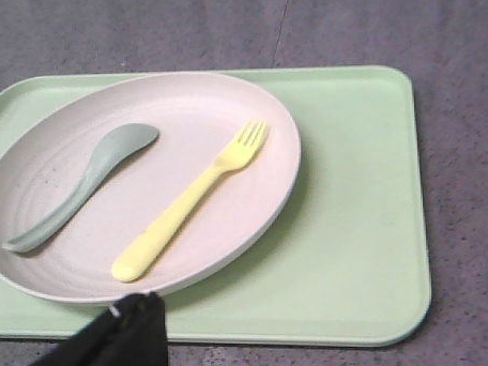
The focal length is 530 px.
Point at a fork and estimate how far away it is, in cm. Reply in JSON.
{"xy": [139, 256], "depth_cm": 34.1}
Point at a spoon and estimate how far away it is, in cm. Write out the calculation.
Location: (124, 140)
Edges: (9, 250), (143, 124)
Size in the image = √((143 − 9)² + (250 − 124)²) = 184 px
Physical size ≈ 13.9 cm
Distance = focal length × physical size / size in the image = 530 × 13.9 / 184 = 40.0 cm
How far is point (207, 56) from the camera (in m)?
0.53
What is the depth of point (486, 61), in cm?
47.6
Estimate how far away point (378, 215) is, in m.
0.36
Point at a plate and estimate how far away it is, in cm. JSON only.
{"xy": [198, 109], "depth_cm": 44.9}
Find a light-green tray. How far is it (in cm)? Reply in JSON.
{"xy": [336, 275], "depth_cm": 32.6}
